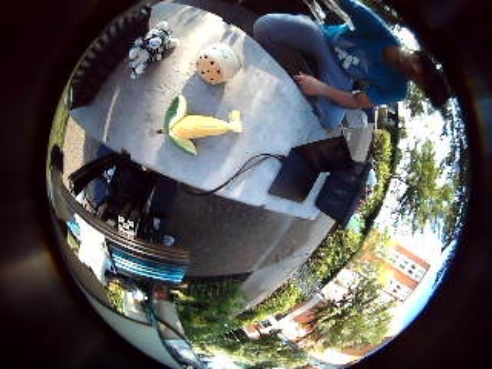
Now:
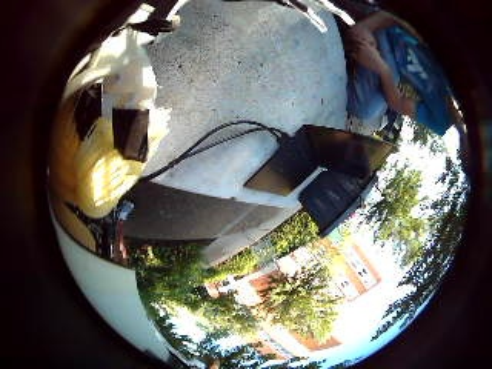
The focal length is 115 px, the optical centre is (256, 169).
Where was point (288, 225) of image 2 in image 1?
[323, 248]
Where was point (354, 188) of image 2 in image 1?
[355, 179]
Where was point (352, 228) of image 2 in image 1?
[391, 230]
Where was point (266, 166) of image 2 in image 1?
[279, 179]
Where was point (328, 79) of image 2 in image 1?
[297, 117]
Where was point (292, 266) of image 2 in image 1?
[339, 291]
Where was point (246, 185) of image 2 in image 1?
[270, 192]
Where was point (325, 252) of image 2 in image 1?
[369, 266]
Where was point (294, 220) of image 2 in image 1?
[328, 242]
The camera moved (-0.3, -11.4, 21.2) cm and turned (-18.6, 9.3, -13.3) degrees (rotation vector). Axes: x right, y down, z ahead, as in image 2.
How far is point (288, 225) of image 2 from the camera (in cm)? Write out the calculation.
Match in image 1: (323, 248)
Lens distortion: too large to triangulate
Depth ~ 401.0 cm
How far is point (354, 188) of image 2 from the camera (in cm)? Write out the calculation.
Match in image 1: (355, 179)
Lens distortion: too large to triangulate
Depth ~ 51.6 cm
